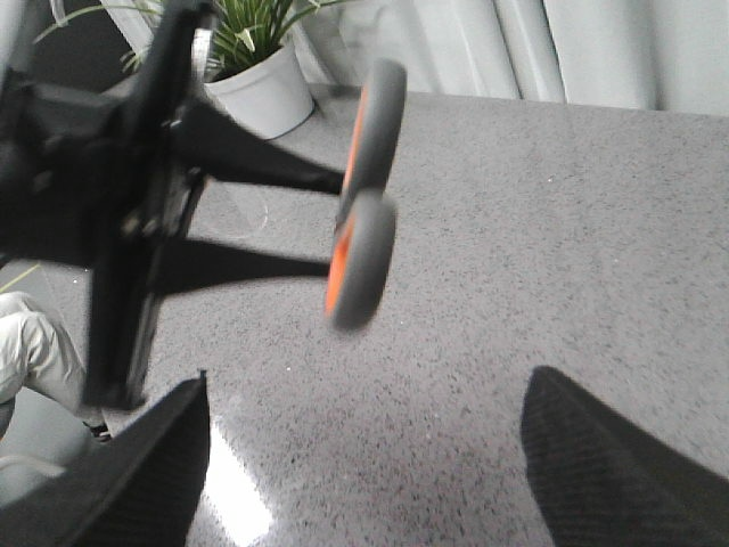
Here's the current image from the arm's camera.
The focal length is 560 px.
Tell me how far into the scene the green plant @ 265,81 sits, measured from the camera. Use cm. The green plant @ 265,81 sits about 97.6 centimeters away.
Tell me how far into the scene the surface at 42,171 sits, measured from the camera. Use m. The depth is 0.186 meters.
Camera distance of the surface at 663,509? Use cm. The surface at 663,509 sits about 6.6 centimeters away.
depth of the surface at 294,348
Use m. It's 0.547 meters away.
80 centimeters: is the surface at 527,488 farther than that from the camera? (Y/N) N
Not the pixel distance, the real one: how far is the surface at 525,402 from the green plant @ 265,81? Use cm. It comes to 95.1 centimeters.
